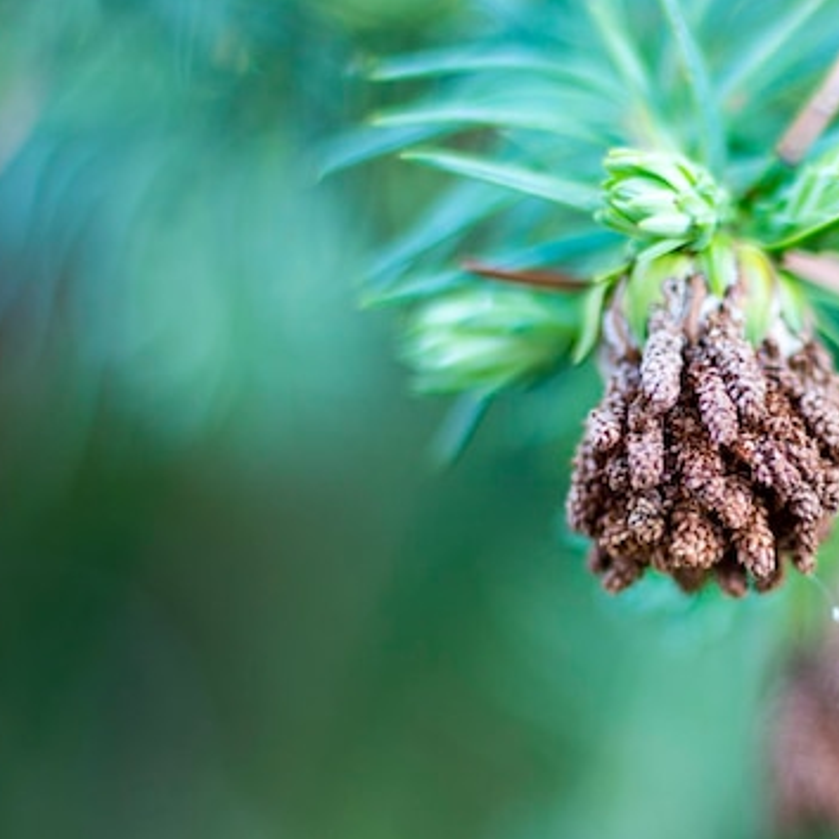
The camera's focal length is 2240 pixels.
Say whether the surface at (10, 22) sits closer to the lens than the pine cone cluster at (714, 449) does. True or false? false
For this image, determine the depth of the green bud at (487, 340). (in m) Estimated at 0.169 m.
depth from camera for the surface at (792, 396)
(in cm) Roughly 15.0 cm.
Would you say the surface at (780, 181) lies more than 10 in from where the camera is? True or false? false
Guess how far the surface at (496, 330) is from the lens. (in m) 0.167 m.
